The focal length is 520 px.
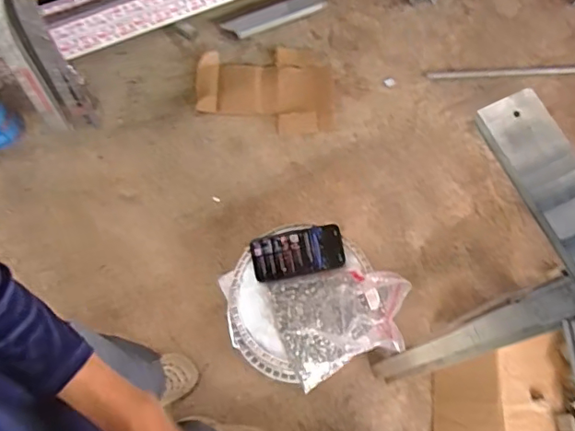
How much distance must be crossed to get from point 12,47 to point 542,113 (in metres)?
1.22

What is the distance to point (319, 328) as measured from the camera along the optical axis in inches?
33.47

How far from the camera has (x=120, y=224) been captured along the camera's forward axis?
1.53 metres

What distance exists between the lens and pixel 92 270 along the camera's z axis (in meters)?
1.51

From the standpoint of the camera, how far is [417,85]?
1.71 m

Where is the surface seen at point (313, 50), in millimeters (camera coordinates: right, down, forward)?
(88, -549, 1735)

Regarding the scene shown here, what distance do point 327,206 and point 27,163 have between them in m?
0.92

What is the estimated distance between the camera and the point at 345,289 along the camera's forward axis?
0.88m

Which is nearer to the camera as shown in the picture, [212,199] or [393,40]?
[212,199]

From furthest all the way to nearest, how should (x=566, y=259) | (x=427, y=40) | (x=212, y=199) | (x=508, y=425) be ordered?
(x=427, y=40)
(x=212, y=199)
(x=508, y=425)
(x=566, y=259)

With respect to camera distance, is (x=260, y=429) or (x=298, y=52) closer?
(x=260, y=429)

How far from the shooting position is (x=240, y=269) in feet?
3.02

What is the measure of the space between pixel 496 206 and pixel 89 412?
1.40 m

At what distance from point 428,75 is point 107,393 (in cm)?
153.3

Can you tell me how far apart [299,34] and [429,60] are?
1.458 ft

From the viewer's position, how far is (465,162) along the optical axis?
1.65m

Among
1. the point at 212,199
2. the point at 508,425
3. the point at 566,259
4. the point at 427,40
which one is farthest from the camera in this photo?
the point at 427,40

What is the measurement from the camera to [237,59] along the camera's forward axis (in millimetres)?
1715

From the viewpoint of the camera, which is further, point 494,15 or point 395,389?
point 494,15

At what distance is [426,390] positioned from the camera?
4.643 ft

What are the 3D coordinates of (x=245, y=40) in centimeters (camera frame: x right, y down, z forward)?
(-13.9, -58.5, 176.3)

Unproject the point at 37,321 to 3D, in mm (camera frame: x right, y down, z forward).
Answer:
(-209, 89, 450)

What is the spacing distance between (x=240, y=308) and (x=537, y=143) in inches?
21.43
